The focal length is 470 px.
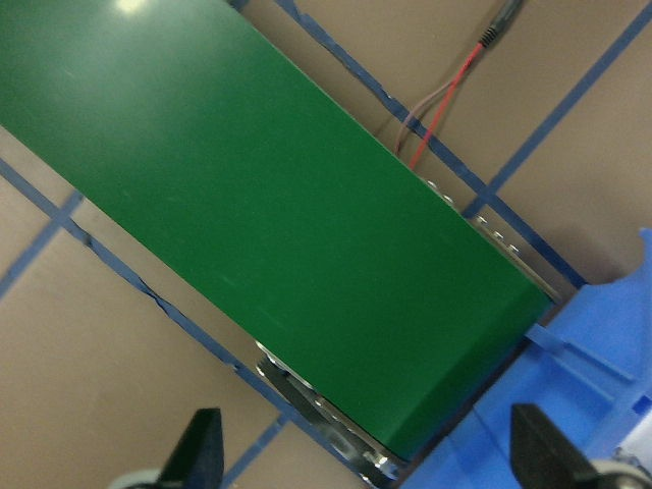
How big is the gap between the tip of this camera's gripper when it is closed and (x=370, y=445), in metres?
0.181

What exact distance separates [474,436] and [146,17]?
1.207ft

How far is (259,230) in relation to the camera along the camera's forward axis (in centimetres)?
30.4

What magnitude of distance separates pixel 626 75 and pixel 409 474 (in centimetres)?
36.6

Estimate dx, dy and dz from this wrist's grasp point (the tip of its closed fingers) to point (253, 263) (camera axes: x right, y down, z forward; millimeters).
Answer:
(-60, -46, 145)

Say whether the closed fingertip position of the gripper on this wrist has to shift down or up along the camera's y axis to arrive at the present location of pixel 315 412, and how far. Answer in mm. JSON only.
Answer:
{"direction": "down", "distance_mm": 59}

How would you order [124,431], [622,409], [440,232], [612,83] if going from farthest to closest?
[124,431] > [612,83] > [440,232] > [622,409]

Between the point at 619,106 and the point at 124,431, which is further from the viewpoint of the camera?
the point at 124,431

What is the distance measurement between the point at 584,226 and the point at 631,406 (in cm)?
17.1

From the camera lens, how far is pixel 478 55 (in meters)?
0.362

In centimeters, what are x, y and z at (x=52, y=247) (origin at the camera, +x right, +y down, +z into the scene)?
(-21.8, 0.2, 37.4)

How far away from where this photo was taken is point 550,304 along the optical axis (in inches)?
12.52

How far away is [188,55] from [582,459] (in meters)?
0.283

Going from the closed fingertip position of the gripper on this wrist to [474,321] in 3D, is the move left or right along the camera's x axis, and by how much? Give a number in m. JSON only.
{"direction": "right", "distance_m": 0.085}

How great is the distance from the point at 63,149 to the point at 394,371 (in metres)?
0.255

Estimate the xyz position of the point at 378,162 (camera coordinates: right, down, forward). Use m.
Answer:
(0.032, -0.052, 0.299)

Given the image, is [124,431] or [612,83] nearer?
[612,83]

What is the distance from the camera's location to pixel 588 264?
0.384 metres

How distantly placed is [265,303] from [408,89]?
0.643ft

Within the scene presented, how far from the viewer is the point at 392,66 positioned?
36.2cm

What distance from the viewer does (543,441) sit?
12.1cm

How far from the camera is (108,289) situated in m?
0.379

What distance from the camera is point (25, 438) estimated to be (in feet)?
1.285

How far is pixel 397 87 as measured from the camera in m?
0.364

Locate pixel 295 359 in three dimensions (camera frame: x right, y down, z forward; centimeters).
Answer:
(-2.1, 7.6, 31.3)

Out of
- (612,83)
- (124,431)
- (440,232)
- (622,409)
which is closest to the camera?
(622,409)
